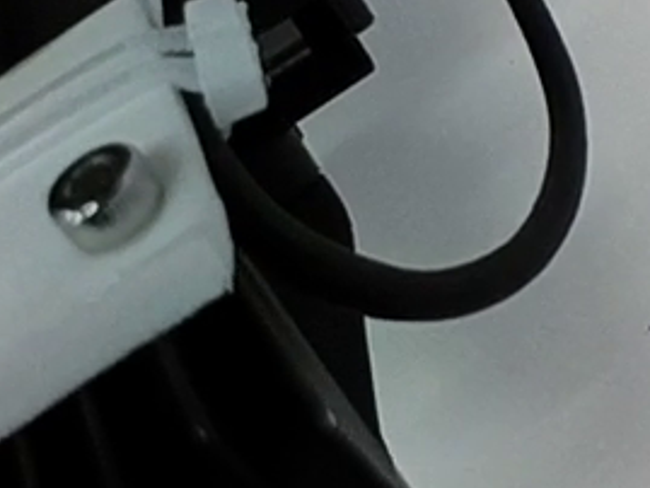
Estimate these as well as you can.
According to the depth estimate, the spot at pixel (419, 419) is 0.296 m from the camera.
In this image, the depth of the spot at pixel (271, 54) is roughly 0.114 m.
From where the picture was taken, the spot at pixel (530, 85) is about 0.331 m away.
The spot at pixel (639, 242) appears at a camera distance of 0.309 m.
